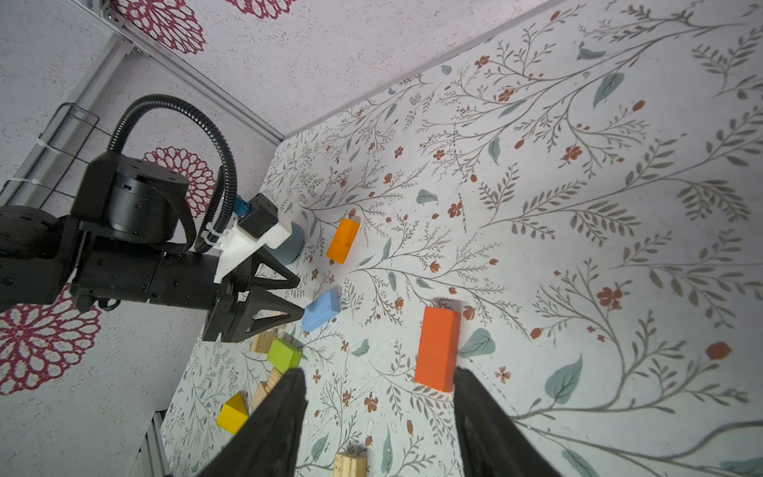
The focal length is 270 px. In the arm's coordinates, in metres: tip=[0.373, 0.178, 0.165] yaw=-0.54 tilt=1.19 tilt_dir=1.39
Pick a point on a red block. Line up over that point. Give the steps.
Red block: pixel (437, 349)
Where the gripper would land: (514, 400)
Offset right in the picture: about -0.047 m
Offset up in the picture: about 0.036 m
Picture right, in the arm's axes = (cos(yaw), sin(yaw)) = (cos(-0.54), sin(-0.54)) = (0.858, -0.514)
Picture up, in the arm's axes = (-sin(yaw), cos(yaw)) = (0.514, 0.858)
Move = offset right * picture right + offset up * picture up = -0.047 * (0.858, -0.514) + 0.036 * (0.514, 0.858) = (-0.022, 0.055) m
Target = tip + move = (0.373, 0.178) + (-0.022, 0.055) = (0.351, 0.233) m
Length of the move = sqrt((-0.022)^2 + 0.055^2) = 0.059 m
Lined up to begin with (within 0.02 m)? 0.059 >= 0.02, so no
